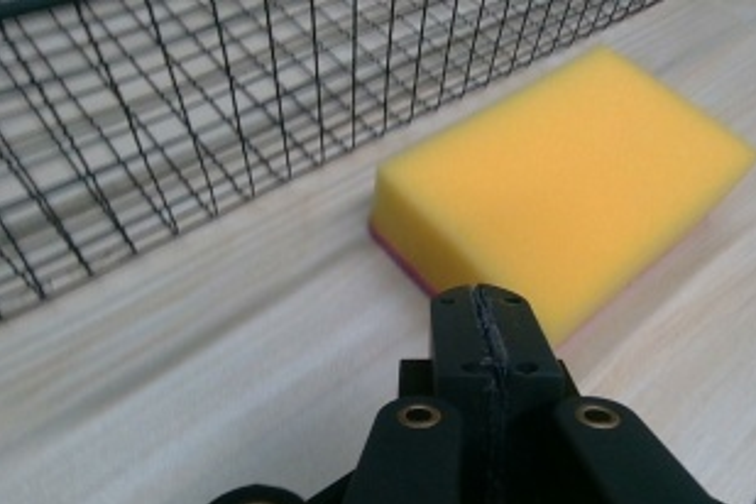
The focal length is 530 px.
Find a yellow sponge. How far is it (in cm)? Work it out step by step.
Location: (549, 194)
Edge pixels: (490, 108), (635, 274)
Size in pixels = √((635 − 490)² + (274 − 108)²) = 220 px
Real size ≈ 7.0 cm
Depth = focal length × real size ÷ size in pixels = 530 × 7.0 ÷ 220 = 16.9 cm
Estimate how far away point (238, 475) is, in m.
0.134
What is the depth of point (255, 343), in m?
0.152
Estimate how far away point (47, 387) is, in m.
0.139
